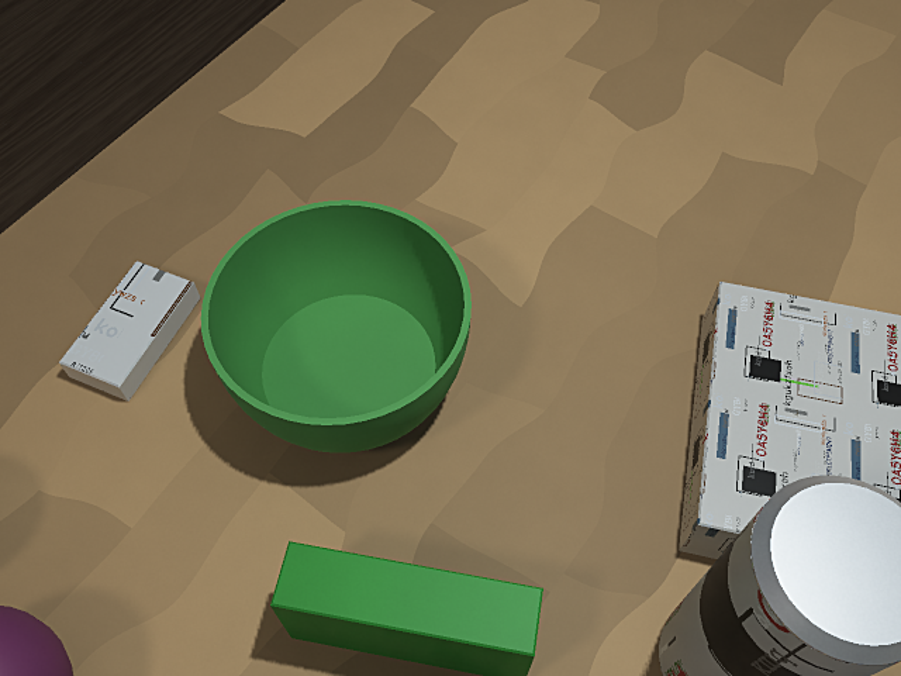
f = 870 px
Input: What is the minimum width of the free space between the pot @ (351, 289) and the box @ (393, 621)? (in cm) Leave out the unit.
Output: 4.5
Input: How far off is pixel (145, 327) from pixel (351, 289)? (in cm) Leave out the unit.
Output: 10.0
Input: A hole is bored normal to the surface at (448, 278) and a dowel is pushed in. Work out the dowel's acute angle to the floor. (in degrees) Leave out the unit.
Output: 5
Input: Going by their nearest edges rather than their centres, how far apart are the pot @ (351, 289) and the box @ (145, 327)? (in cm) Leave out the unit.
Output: 3.7
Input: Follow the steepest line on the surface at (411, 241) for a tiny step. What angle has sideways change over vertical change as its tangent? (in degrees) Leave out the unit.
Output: 5
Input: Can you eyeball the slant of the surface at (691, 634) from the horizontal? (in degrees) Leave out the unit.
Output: 90
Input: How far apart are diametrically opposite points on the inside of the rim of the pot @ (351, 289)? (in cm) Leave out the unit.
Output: 10.9
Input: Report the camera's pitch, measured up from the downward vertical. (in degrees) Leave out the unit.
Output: 32
